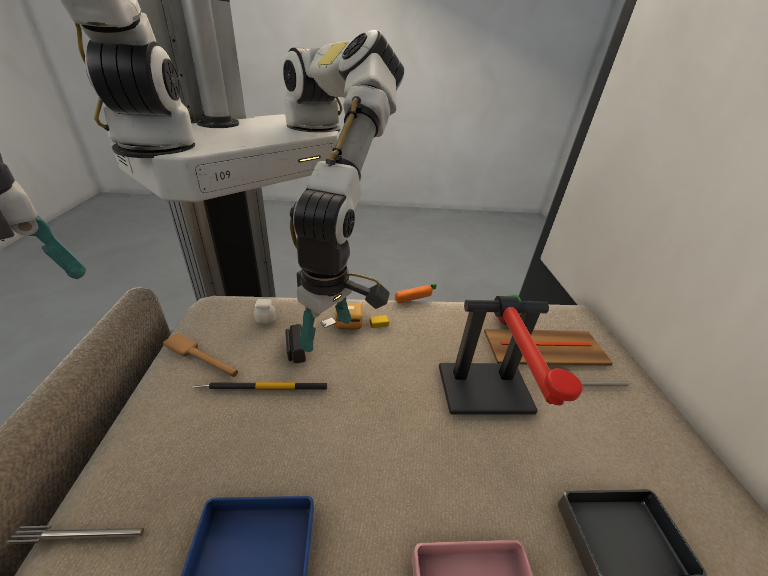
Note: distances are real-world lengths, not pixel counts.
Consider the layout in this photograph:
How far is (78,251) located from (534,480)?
2856mm

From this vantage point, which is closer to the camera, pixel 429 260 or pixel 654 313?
pixel 654 313

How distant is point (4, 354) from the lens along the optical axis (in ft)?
5.08

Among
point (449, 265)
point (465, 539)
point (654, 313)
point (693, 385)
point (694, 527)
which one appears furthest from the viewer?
point (449, 265)

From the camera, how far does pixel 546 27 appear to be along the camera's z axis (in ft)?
8.36

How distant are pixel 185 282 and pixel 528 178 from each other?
287.7 cm

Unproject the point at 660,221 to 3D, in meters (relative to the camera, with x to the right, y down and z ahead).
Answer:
(0.492, -0.118, 0.627)

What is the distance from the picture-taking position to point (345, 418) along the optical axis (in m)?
0.53

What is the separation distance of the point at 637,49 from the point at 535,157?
2.62 metres

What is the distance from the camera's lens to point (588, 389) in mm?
604

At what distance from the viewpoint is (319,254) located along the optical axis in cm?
45.3

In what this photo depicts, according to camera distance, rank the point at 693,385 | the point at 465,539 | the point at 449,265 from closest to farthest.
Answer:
the point at 465,539 → the point at 693,385 → the point at 449,265

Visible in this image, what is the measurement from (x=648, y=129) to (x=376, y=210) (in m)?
2.60

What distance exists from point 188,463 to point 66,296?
2058mm

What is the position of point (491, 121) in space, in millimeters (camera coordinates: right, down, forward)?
(883, -1367, 2894)

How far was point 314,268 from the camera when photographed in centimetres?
46.6

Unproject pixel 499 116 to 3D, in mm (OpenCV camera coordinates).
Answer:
(942, -1399, 2875)

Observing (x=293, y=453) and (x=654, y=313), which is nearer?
(x=293, y=453)

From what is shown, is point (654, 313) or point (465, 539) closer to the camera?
point (465, 539)

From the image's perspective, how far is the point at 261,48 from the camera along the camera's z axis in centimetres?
253.4

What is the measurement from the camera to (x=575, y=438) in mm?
525

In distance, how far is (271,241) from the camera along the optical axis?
8.385 feet

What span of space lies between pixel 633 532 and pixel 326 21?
3.05 m
